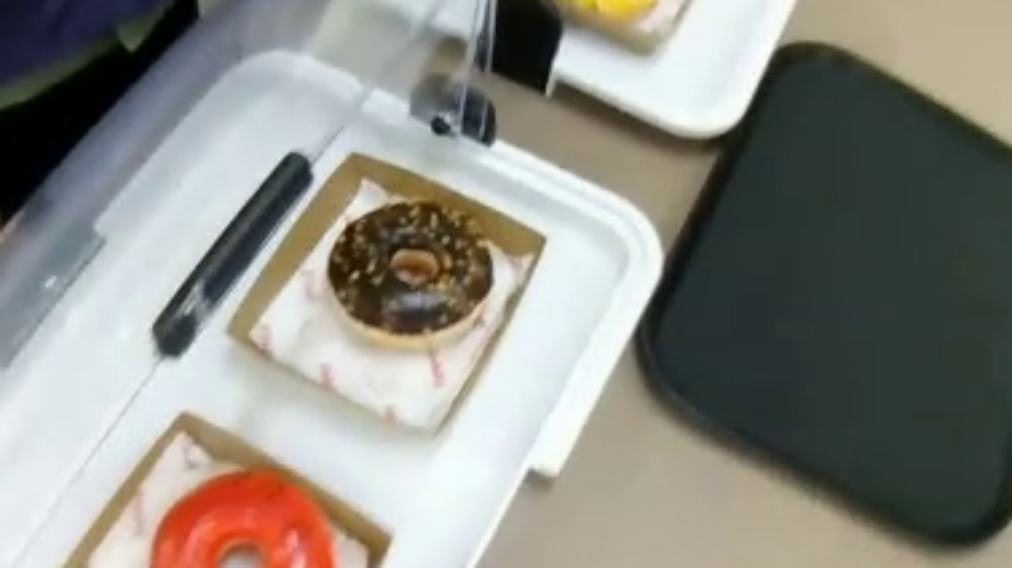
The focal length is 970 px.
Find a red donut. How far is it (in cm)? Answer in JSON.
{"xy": [255, 513], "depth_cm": 46.1}
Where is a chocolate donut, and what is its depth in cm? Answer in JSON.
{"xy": [410, 266], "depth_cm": 54.5}
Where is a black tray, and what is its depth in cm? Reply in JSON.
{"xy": [850, 320], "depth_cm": 57.7}
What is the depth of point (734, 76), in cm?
63.2
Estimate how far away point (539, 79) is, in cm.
63.5
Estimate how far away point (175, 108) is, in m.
0.56
